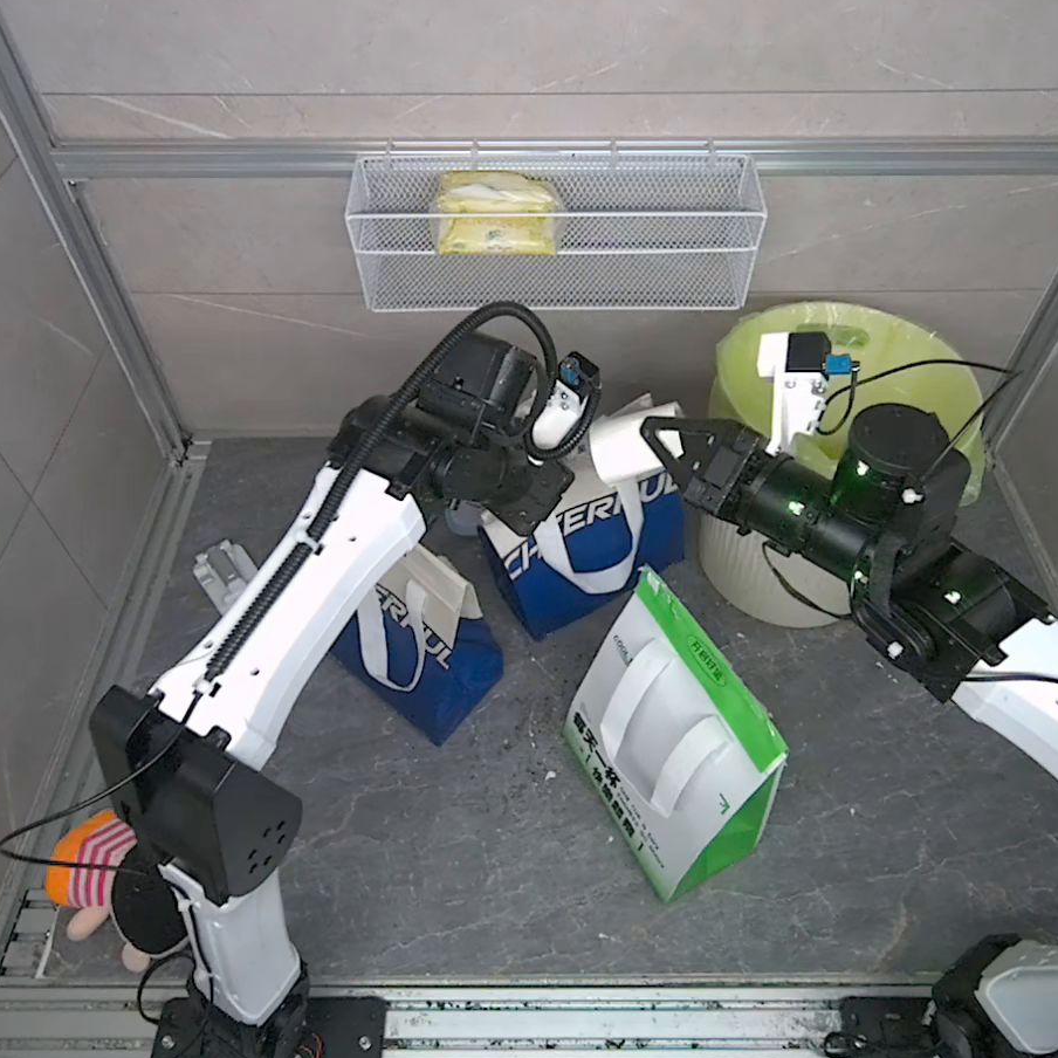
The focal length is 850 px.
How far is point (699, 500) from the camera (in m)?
0.58
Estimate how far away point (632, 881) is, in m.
0.84
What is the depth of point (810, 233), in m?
1.02
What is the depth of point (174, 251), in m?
1.04
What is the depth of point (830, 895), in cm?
83.7
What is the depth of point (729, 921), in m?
0.82
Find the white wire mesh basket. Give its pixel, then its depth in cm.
(626, 235), 90.6 cm
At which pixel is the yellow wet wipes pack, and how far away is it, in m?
(479, 213), 0.888 m
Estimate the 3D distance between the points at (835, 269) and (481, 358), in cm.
66.2
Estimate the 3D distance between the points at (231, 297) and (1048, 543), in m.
1.13
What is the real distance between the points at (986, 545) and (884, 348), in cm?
34.0
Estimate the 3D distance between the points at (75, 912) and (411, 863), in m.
0.31
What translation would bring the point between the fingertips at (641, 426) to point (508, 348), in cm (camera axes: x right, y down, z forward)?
-10.1, -4.9, -6.0
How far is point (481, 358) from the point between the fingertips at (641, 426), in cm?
14.7
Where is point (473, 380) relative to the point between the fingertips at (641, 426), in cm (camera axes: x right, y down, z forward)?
-12.5, -2.4, -7.6
